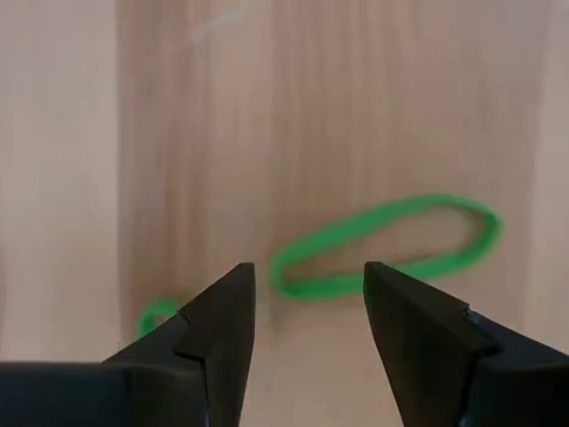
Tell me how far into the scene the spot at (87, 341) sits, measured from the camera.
117 mm
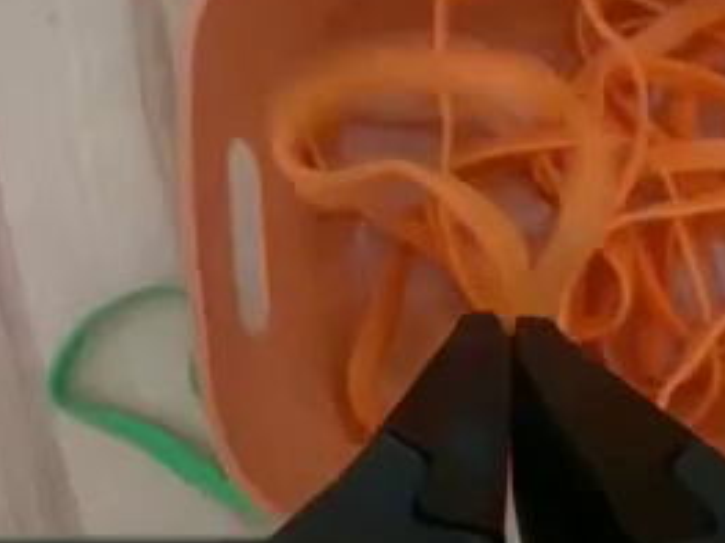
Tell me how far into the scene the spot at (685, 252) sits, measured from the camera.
155 mm
